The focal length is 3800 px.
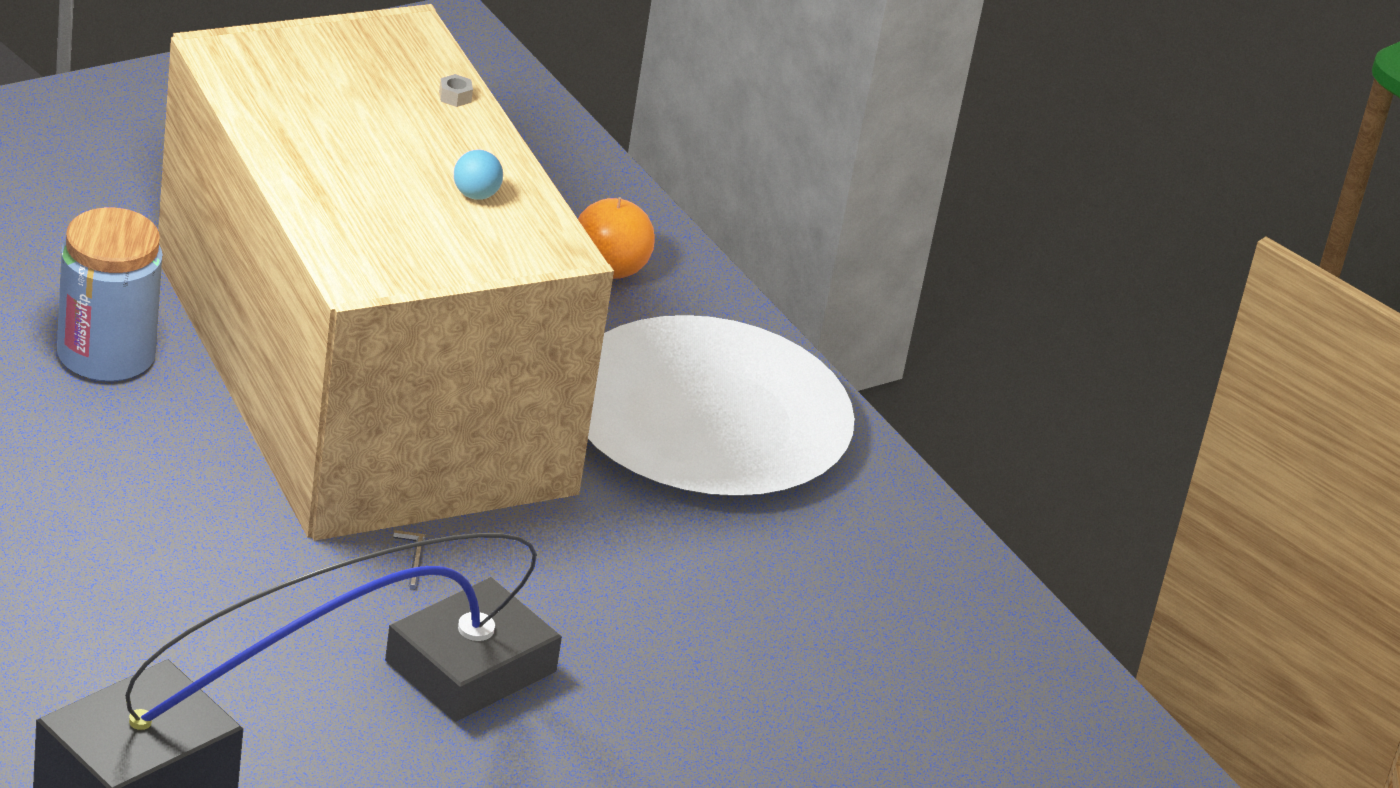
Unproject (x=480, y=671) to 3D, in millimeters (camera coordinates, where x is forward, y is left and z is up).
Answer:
(2864, 165, -209)

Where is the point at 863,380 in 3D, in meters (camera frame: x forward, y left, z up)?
(4.718, -0.203, 0.017)

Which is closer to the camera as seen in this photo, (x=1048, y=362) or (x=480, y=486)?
(x=480, y=486)

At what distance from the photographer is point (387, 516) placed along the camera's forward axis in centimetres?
303.8

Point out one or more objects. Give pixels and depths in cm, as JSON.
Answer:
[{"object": "jar", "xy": [109, 294], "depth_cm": 308.3}, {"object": "ball", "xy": [478, 174], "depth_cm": 300.3}]

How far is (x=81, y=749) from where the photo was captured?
263.7 centimetres

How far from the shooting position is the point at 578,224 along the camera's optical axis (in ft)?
9.916

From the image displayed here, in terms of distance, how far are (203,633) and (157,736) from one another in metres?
0.262

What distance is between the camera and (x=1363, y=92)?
5.475 metres

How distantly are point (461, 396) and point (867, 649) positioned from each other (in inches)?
14.90

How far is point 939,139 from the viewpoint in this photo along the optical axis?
4527 mm

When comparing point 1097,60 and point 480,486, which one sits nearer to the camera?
point 480,486

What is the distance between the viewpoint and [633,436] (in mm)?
3177

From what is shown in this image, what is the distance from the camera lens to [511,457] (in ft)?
10.024

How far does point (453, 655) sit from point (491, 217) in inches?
14.40

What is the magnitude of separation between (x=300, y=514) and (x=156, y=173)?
0.495 meters

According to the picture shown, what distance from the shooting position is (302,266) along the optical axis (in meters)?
2.932

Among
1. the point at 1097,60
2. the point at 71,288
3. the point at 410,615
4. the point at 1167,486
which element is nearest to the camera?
the point at 410,615
